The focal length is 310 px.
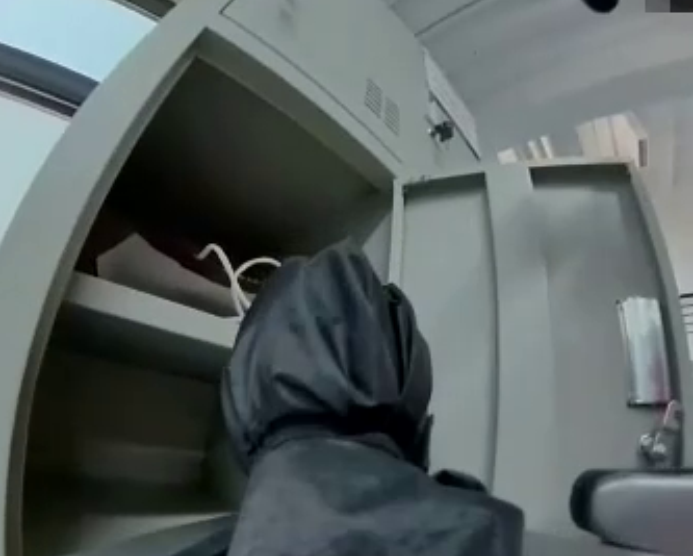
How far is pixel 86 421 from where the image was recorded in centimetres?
35.1

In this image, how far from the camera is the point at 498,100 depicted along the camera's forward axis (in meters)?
1.678

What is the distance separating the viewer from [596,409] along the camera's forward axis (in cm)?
19.1

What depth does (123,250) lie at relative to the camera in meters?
0.292

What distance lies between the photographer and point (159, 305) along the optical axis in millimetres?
198

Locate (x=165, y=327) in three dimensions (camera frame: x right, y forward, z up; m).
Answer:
(-0.124, 0.198, -0.029)

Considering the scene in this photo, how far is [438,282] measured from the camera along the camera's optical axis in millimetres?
300

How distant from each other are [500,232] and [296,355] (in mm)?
261

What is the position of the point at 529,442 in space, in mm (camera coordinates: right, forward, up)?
(138, 190, -114)

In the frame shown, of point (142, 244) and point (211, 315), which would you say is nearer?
point (211, 315)

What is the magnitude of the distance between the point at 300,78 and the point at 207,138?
11.9 cm

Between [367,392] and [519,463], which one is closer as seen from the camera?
[367,392]

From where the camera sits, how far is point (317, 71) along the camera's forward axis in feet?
1.023

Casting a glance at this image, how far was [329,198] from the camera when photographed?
0.407 metres

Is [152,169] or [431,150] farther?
[431,150]

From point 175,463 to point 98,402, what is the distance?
16.1 cm

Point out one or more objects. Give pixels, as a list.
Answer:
- umbrella [344,498]

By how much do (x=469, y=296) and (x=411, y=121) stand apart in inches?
11.50
